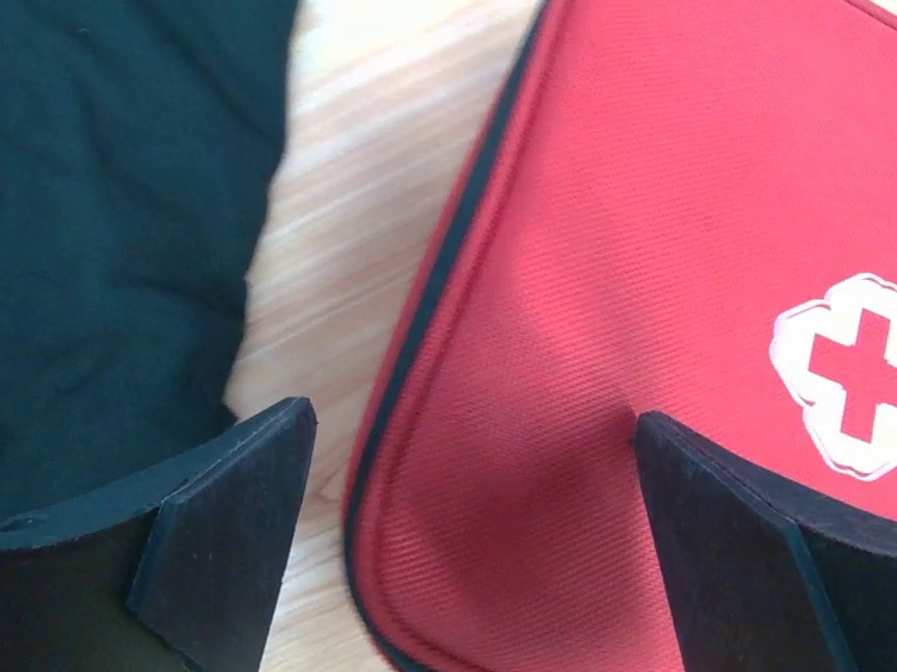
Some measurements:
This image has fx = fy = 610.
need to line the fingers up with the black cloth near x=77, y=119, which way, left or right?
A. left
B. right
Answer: A. left
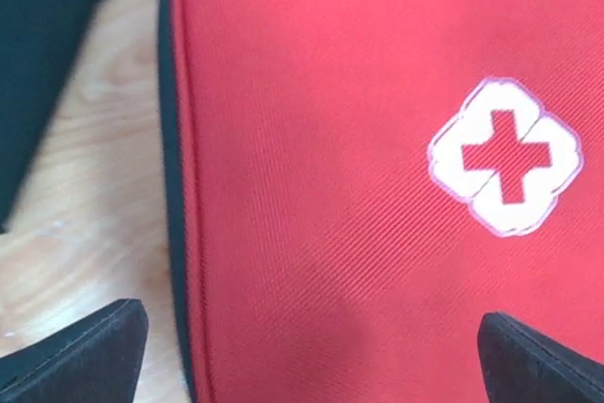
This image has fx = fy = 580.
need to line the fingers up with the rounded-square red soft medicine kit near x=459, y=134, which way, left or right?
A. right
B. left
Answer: A. right
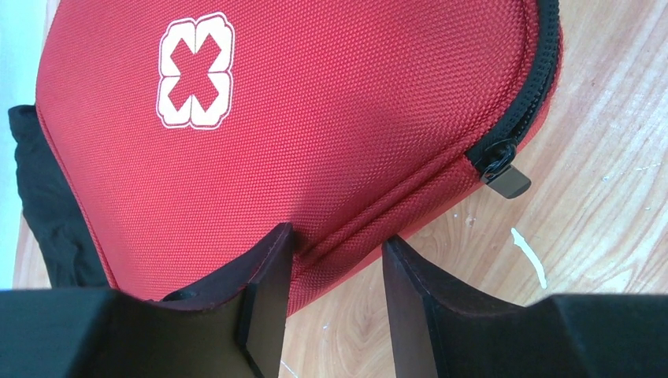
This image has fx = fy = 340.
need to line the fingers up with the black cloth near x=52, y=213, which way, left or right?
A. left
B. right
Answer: A. left
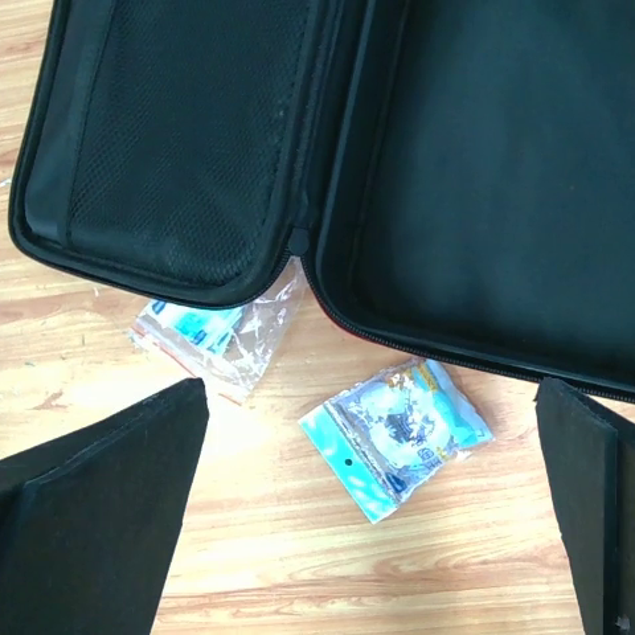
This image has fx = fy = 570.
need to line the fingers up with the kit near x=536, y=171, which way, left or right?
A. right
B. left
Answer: A. right
